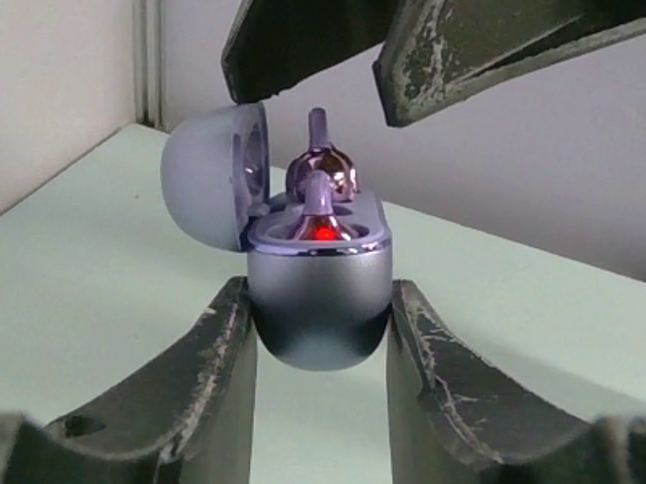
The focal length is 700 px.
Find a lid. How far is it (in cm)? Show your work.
Position in the image: (213, 158)
Opposite edges: (215, 112), (215, 247)
Span in pixels = 247 - 112 = 135 px
True span ≈ 2.5 cm
Depth = focal length * true span / span in pixels = 700 * 2.5 / 135 = 13.0 cm
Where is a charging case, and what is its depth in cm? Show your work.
Position in the image: (318, 283)
Opposite edges: (206, 115), (377, 348)
Span in pixels = sqrt((377 - 206)^2 + (348 - 115)^2) = 289 px
True span ≈ 5.2 cm
Depth = focal length * true span / span in pixels = 700 * 5.2 / 289 = 12.6 cm
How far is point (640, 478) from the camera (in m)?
0.03
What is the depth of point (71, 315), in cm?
62.6
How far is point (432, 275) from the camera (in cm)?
74.0
